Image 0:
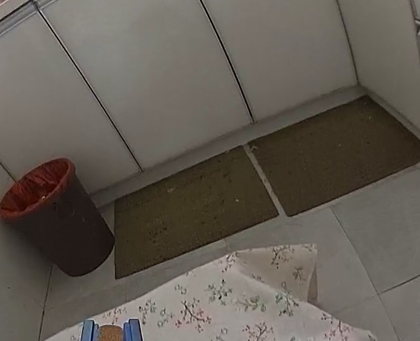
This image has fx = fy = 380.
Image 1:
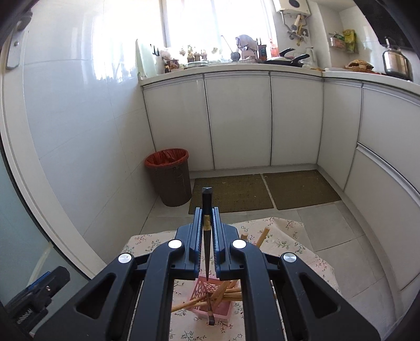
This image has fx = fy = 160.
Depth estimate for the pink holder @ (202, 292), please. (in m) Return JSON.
{"value_m": 0.234}
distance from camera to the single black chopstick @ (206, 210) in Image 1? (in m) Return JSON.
{"value_m": 0.124}
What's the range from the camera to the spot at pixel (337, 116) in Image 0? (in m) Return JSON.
{"value_m": 1.274}
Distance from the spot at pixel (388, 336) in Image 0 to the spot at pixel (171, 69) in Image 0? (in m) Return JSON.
{"value_m": 0.887}
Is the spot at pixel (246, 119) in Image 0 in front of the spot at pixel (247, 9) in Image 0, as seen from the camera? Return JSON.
{"value": false}
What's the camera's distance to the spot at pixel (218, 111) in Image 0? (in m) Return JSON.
{"value_m": 1.214}
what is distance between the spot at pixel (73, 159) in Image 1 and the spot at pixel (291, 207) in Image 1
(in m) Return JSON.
{"value_m": 1.057}
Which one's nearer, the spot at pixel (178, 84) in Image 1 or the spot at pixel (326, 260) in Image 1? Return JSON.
{"value": "spot at pixel (326, 260) in Image 1"}
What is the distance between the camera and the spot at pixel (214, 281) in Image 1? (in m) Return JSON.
{"value_m": 0.246}
